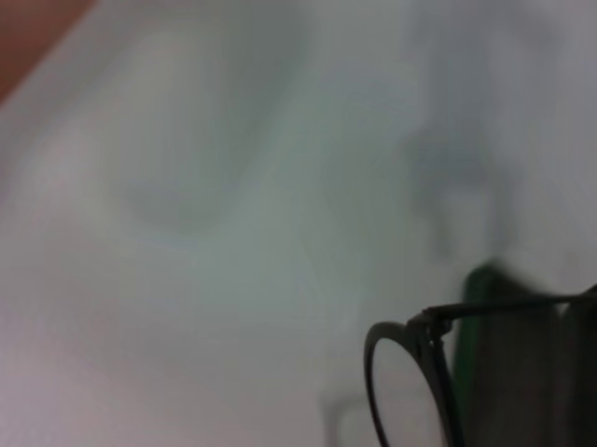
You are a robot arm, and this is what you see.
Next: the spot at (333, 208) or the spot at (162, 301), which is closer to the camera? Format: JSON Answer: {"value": "spot at (162, 301)"}
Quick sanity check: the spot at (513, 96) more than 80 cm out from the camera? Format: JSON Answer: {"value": false}
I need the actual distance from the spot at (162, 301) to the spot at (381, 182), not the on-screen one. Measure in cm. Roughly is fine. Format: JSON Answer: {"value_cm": 16}
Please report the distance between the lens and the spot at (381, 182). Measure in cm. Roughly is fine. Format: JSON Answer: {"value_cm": 36}
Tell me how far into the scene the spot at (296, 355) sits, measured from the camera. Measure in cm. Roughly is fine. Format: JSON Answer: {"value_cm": 29}
